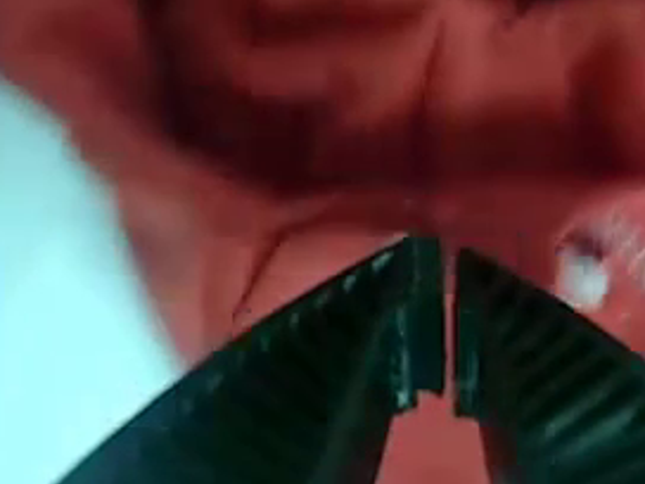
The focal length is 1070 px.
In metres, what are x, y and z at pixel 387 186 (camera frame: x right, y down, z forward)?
(0.009, -0.007, 0.145)

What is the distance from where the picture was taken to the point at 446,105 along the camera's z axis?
0.14 m

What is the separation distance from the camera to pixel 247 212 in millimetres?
145

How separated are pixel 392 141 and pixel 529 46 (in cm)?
2.3

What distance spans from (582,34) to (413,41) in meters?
0.02

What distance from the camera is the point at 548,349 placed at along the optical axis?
0.364ft

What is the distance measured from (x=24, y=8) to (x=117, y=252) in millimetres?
42

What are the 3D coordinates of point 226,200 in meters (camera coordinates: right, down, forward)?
(-0.012, -0.006, 0.145)

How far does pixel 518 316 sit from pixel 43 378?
0.09 meters

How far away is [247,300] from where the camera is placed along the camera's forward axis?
0.15 m

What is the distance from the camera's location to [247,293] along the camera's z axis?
15.0 cm

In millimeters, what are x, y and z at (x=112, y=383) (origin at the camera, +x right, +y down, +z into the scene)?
(-31, 21, 175)

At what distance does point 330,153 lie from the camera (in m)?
0.15

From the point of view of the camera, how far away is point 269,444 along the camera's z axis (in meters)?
0.10

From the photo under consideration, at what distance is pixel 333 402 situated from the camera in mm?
107

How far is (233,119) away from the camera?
14.9 centimetres

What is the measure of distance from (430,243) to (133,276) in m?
0.06

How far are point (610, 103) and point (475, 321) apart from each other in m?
0.04
